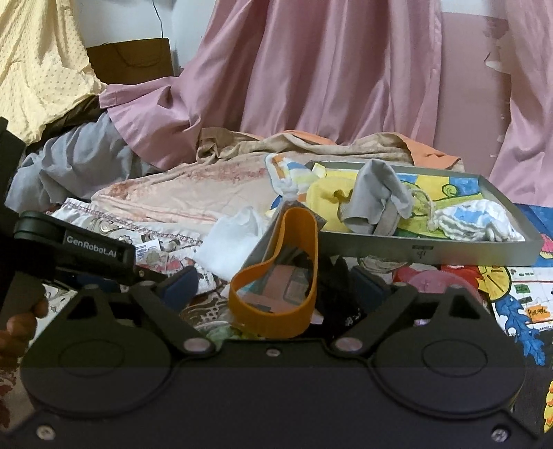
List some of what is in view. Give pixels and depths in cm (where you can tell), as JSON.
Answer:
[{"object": "white-blue cloth", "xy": [474, 221]}, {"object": "yellow cloth", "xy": [328, 193]}, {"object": "orange band", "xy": [277, 276]}, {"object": "colourful puzzle mat", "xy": [518, 297]}, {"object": "grey cloth", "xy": [380, 193], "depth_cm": 23.2}, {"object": "grey tray", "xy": [429, 247]}]

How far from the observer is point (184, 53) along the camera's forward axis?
1015 mm

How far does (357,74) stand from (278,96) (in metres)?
0.18

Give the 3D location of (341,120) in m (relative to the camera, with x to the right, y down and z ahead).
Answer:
(0.130, -0.240, 0.529)

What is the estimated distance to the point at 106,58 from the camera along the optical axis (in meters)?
0.84

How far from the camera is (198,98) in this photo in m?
0.51

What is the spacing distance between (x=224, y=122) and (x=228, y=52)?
17.6 centimetres

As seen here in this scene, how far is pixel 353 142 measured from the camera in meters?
0.55

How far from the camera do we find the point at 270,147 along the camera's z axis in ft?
1.79

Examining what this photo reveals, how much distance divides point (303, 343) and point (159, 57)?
59.94 inches

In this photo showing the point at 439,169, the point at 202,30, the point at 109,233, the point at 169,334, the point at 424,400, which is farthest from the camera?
the point at 202,30

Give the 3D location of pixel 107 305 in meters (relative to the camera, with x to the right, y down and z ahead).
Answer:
(-0.058, 0.025, 0.071)

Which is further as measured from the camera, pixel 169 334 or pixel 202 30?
pixel 202 30

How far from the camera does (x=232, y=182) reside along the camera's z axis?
0.41m

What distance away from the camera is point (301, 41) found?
49.0 centimetres

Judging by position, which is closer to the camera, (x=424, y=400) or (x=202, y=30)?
(x=424, y=400)

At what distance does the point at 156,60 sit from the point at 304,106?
1043 mm

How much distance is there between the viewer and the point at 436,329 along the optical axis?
2.44 inches
